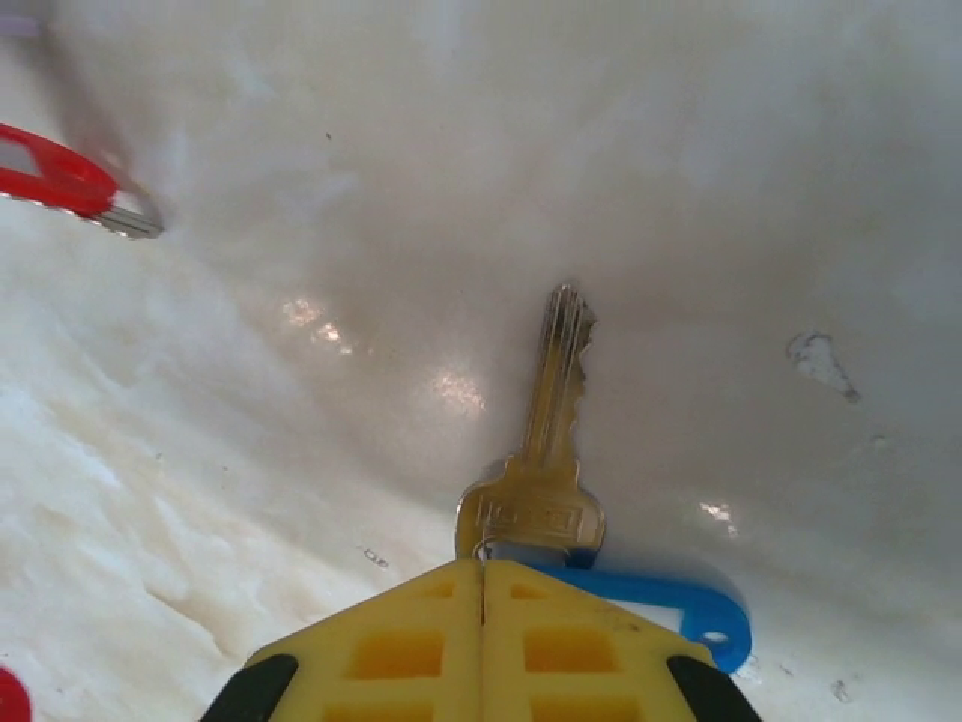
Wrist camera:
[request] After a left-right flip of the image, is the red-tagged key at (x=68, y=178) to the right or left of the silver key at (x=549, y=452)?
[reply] Right.
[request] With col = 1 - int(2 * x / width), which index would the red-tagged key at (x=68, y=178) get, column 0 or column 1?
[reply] Column 1.
